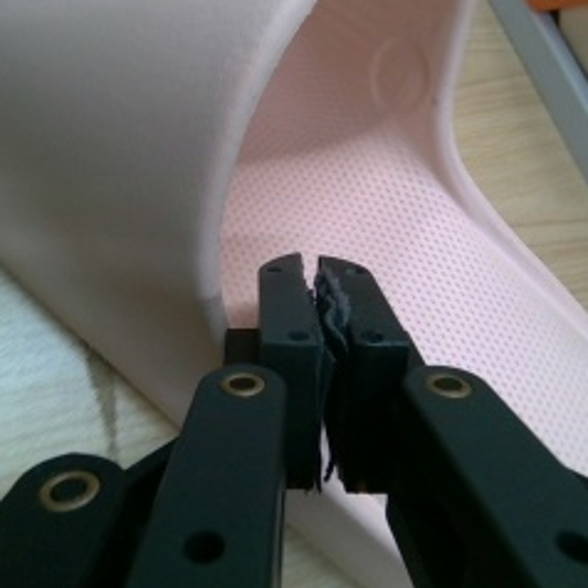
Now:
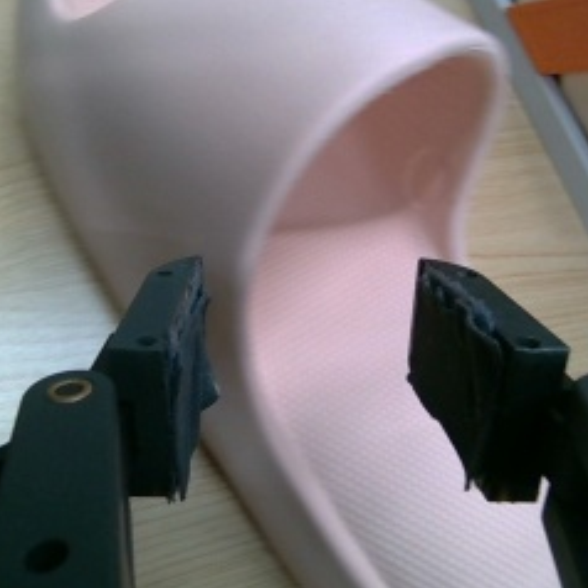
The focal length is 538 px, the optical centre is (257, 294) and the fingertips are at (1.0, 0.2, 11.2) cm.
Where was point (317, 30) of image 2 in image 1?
out of view
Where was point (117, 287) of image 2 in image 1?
[39, 289]
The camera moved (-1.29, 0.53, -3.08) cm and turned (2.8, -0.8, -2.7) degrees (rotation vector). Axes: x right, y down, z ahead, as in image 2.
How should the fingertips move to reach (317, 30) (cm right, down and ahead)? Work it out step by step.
In image 1: out of view, so can't triangulate
Depth ≈ 12.0 cm
Right of the camera = (x - centre x) * depth / focal length = (317 - 257) * 12.0 / 538 = 1.3 cm
Down from the camera = (y - centre y) * depth / focal length = (30 - 294) * 12.0 / 538 = -5.9 cm
From the fingertips = (right, down, depth) - fingertips = (1.3, -5.9, 12.0) - (1.0, 0.2, 11.2) = (0.3, -6.1, 0.8) cm
Between the fingers? no
